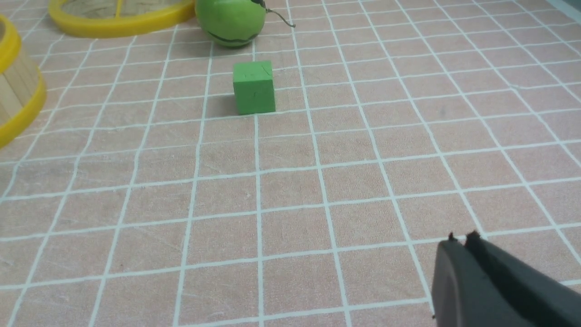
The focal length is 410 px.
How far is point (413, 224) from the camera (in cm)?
27.5
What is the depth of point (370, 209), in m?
0.286
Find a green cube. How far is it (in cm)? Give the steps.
Position in the image: (253, 87)
Opposite edges: (251, 62), (256, 113)
Size in the image = sqrt((256 - 251)^2 + (113 - 62)^2) = 51 px
True size: about 4.6 cm
Depth = focal length * true size / size in the image = 410 * 4.6 / 51 = 37.0 cm
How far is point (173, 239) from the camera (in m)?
0.276
